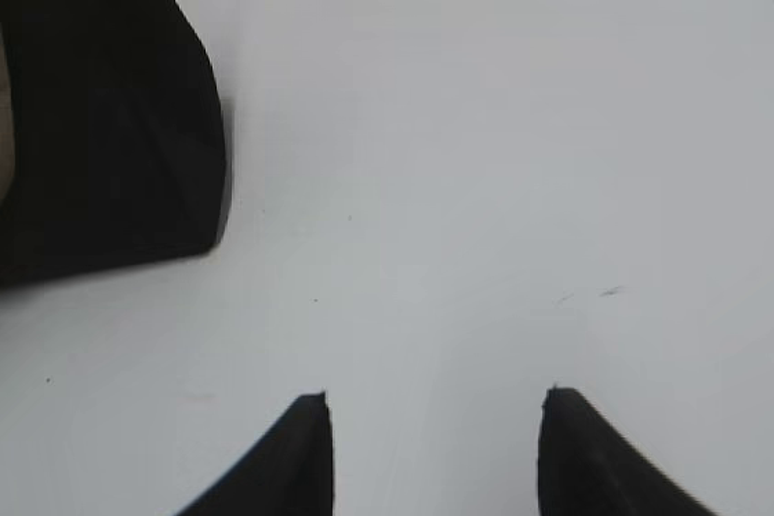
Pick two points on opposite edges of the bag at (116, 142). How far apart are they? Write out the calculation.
Real span ≈ 13.1 cm
Opposite edges: (15, 142), (224, 142)
Span in pixels = 224 - 15 = 209 px
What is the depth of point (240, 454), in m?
0.342
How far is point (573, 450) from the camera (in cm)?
9.7
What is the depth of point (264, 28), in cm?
52.7
